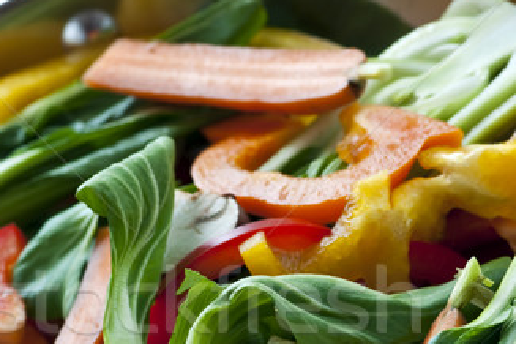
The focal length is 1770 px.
distance from camera to the yellow bell pepper slice at (351, 243): 51.7 centimeters
Euclidean distance the yellow bell pepper slice at (351, 243) to pixel (26, 193): 13.5 centimeters
d(pixel (223, 33), the red bell pepper slice at (223, 265)): 13.5 centimeters
